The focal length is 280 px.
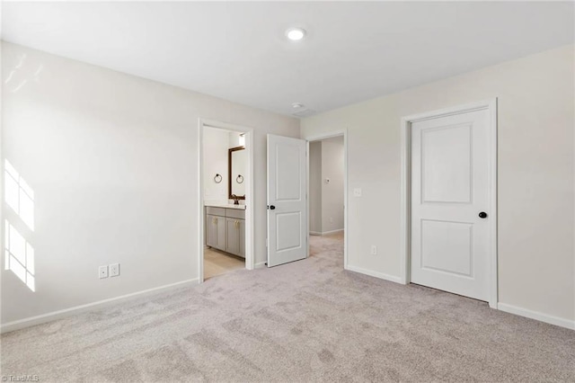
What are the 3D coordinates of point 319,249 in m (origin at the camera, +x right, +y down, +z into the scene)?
(0.61, 1.12, 5.38)

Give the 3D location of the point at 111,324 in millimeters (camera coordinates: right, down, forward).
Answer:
(-1528, 1153, 2428)

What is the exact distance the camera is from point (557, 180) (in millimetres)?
2412

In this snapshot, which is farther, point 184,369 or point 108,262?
point 108,262

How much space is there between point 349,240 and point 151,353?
2.82 meters

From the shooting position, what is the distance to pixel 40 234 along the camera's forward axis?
2443mm

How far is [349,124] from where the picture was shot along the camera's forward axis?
403 centimetres

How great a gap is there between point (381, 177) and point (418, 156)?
0.51 m

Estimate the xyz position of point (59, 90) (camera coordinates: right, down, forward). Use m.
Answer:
(-2.07, -0.92, 2.54)

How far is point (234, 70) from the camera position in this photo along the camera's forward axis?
9.34 ft

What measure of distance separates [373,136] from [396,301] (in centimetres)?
207

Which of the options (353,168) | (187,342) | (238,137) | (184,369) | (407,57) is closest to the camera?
(184,369)

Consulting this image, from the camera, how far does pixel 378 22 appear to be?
2.03 meters

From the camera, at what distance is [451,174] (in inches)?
122

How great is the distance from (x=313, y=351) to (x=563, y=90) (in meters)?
2.99

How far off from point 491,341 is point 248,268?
9.45ft

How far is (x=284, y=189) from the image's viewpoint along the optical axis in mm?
4375

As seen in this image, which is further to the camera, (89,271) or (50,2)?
(89,271)

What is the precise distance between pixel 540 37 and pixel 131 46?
3354 mm

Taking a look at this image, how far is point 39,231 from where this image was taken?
2439mm

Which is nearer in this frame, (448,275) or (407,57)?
(407,57)

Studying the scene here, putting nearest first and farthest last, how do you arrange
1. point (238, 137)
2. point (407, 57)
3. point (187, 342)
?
point (187, 342) < point (407, 57) < point (238, 137)

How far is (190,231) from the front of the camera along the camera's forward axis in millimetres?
3426
